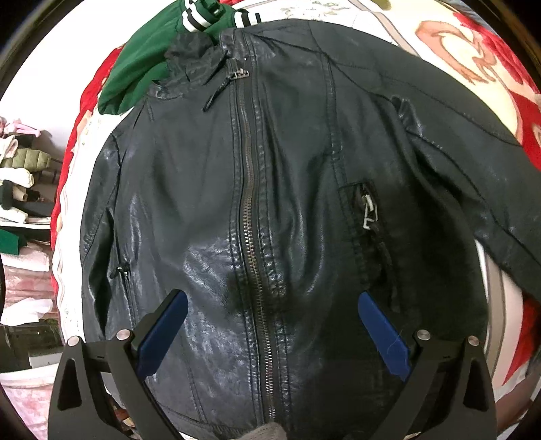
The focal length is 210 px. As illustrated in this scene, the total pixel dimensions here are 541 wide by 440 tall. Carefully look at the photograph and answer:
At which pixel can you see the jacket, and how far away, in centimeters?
[189,210], 19.8 centimeters

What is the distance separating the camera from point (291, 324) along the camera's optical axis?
6.07 inches

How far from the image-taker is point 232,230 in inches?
7.10

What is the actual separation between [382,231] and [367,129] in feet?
0.290

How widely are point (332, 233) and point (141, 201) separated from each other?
8.93 inches

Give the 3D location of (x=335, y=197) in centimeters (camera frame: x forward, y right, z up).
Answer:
(16.2, 5.1, 2.4)

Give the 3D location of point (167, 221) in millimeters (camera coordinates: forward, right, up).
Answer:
(205, -114, 6)

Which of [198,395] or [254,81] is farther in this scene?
[254,81]

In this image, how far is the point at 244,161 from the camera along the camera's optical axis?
0.190 metres

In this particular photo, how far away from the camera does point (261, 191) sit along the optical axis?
0.180 metres

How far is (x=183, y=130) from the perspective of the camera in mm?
224

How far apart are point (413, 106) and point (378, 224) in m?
0.123

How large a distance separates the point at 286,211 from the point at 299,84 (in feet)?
0.466

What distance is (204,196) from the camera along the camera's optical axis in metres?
0.195

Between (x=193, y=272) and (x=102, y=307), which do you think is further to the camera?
(x=102, y=307)

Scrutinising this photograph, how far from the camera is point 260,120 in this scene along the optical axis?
195mm

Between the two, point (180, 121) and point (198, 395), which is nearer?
point (198, 395)

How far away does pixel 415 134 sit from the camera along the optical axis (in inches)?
5.39
